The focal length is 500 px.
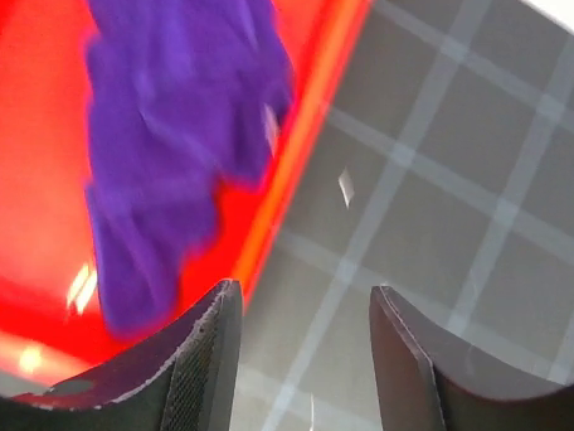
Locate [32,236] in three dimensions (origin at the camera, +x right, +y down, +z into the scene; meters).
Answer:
(-0.182, 0.015, 0.362)

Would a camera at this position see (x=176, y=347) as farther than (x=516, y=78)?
No

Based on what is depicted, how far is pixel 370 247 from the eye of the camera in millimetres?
397

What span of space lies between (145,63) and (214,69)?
4.7 cm

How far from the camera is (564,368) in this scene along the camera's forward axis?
40.5 cm

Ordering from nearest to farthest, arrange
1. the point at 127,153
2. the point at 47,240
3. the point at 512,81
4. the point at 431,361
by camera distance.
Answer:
the point at 431,361 → the point at 127,153 → the point at 47,240 → the point at 512,81

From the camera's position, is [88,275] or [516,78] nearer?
[88,275]

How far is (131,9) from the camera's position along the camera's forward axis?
0.356 meters

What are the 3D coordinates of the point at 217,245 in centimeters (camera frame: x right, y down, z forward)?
(-5.2, 2.2, 37.1)

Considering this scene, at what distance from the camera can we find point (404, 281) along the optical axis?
1.302 ft

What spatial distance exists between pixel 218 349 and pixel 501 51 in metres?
0.426

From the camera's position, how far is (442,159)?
41.6 cm

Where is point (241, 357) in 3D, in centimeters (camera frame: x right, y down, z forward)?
(-3.5, 10.7, 37.2)

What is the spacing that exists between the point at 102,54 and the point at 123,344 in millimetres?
201

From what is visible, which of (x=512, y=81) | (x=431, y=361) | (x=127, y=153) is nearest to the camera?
(x=431, y=361)

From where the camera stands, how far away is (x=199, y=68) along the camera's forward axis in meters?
0.355

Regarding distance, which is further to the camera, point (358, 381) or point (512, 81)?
point (512, 81)

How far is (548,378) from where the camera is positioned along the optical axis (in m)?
0.402

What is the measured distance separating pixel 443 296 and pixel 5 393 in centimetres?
33.5

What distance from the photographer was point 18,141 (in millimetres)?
370

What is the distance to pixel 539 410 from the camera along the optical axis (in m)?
0.042

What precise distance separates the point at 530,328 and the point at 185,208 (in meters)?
0.301

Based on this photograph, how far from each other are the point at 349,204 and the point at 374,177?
0.032m
